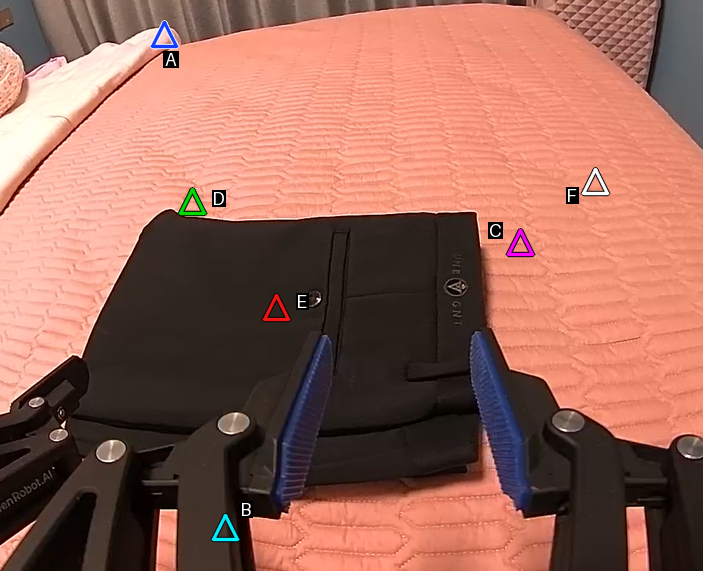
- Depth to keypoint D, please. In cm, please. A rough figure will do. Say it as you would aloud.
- Fifty centimetres.
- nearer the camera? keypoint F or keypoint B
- Keypoint B.
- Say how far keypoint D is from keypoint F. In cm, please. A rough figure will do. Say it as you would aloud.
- Forty-eight centimetres.
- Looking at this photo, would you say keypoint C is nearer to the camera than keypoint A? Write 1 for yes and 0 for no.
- 1
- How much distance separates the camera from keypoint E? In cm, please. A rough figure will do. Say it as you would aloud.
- Thirty-four centimetres.
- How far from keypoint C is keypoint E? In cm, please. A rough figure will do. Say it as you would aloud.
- Twenty-three centimetres.
